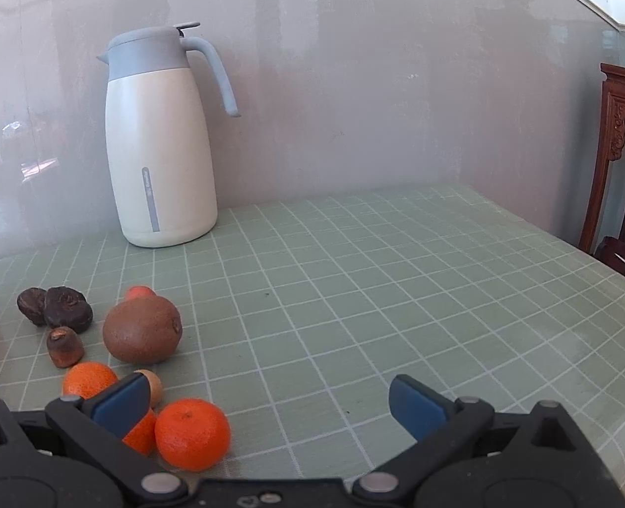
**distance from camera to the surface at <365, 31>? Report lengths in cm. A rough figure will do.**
Around 52 cm.

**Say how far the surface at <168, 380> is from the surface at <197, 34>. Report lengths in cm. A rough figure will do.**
Around 46 cm.

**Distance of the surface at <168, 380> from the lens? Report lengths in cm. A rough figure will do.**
Around 23 cm.

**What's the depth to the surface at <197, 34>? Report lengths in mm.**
Around 440 mm.

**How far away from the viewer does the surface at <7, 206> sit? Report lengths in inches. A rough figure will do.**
Around 17 in.

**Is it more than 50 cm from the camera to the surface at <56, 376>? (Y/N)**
N.

